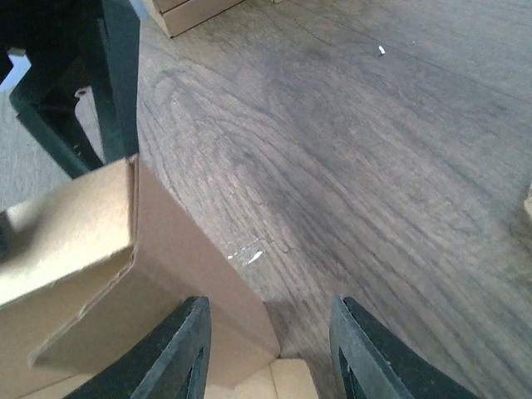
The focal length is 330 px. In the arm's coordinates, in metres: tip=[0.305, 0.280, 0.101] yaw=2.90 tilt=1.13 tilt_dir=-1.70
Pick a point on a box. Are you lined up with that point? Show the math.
Box: pixel (108, 255)
Going straight down, the gripper lands at: (311, 375)
Offset right in the picture ≈ -0.026 m
Offset up in the picture ≈ 0.002 m
Picture right, in the arm's axes = (cos(yaw), sin(yaw)) = (cos(2.90), sin(2.90)) = (-0.971, 0.239)
Picture up, in the arm's axes = (-sin(yaw), cos(yaw)) = (-0.239, -0.971)
Move = offset right × picture right + offset up × picture up = -0.026 × (-0.971, 0.239) + 0.002 × (-0.239, -0.971) = (0.025, -0.008) m
New position = tip + move = (0.305, 0.280) + (0.025, -0.008) = (0.330, 0.272) m
Length of the move = √(0.025² + (-0.008)²) = 0.026 m
Lined up (within 0.02 m)? 0.026 ≥ 0.02, so no
